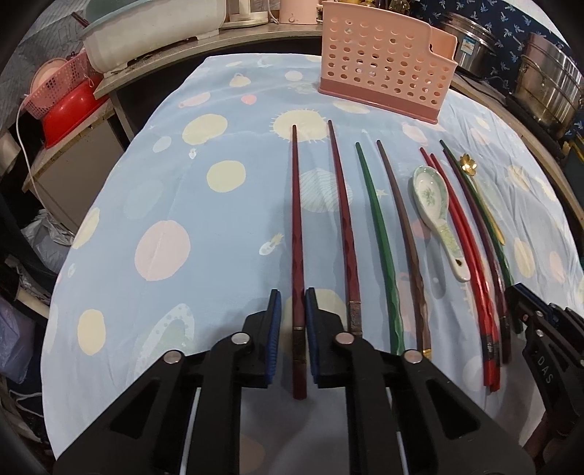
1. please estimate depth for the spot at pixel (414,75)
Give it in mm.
Approx. 204 millimetres
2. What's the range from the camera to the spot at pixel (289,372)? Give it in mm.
Approx. 103 millimetres
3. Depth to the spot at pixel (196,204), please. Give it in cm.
Approx. 16.1 centimetres
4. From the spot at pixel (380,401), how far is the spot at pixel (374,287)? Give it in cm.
Approx. 8.9 centimetres
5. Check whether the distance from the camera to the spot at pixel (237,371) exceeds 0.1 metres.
No
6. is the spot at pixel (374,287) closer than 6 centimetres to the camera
No
